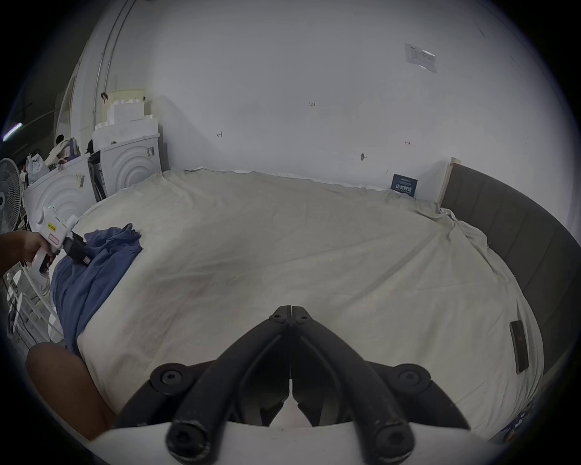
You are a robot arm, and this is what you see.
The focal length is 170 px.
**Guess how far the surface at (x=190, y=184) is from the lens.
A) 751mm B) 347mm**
A

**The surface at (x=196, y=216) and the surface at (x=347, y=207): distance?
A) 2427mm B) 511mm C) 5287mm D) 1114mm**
B

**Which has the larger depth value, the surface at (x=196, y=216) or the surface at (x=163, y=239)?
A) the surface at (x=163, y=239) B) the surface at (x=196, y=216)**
B

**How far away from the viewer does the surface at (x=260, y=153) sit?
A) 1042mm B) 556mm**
A

